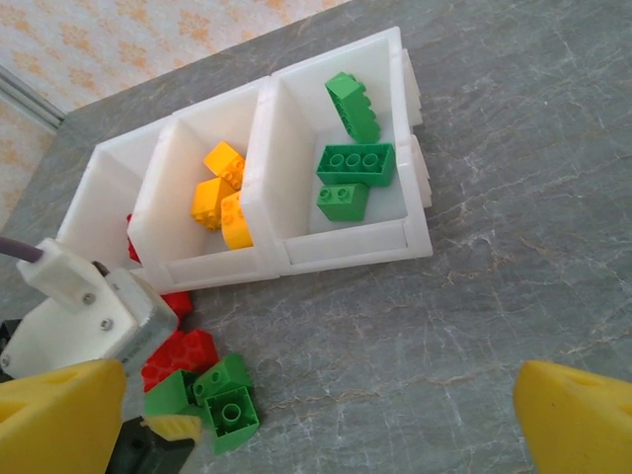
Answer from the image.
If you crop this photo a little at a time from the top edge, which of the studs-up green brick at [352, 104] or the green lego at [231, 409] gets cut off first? the studs-up green brick
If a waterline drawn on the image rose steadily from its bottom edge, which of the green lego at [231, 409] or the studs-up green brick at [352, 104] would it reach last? the studs-up green brick
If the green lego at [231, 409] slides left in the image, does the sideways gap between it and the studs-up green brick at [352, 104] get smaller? no
